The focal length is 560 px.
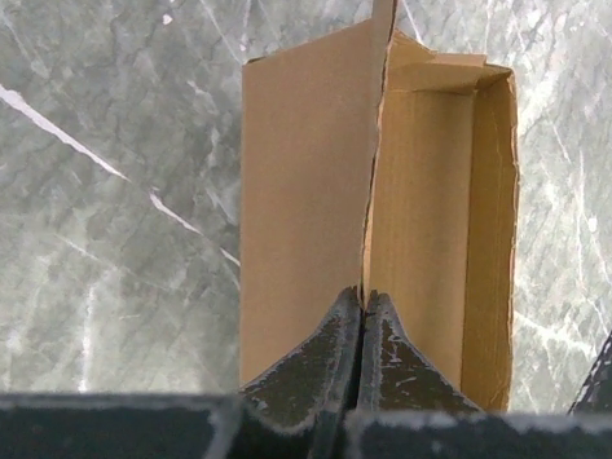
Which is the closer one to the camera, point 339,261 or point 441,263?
point 339,261

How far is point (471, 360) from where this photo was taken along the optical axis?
285mm

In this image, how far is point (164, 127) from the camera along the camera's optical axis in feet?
0.886

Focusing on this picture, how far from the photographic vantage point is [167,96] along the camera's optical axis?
0.884 ft

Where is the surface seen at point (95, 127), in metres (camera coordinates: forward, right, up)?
(0.259, -0.090, 0.044)

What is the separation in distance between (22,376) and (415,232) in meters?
0.193

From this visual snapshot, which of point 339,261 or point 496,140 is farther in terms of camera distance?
point 496,140

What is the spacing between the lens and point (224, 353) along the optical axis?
0.940 ft

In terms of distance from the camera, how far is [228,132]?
28.1 centimetres

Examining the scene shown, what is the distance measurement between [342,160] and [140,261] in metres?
0.131

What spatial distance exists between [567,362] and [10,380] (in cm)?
33.7

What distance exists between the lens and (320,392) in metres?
0.082

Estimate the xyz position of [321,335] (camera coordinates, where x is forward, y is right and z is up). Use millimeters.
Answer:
(109, 3, -21)

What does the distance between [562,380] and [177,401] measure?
403 mm

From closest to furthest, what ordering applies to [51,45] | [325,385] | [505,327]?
1. [325,385]
2. [51,45]
3. [505,327]

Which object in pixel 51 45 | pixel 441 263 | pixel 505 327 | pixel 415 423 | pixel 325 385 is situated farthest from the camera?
pixel 441 263

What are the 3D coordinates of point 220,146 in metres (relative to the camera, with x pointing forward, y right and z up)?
(0.280, -0.040, 0.040)

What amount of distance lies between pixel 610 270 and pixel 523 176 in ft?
0.376

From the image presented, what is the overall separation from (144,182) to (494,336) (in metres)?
0.187

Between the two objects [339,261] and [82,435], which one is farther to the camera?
[339,261]

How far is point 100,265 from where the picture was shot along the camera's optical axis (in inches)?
10.38

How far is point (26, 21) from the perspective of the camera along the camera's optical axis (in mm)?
248

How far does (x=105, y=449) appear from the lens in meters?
0.034
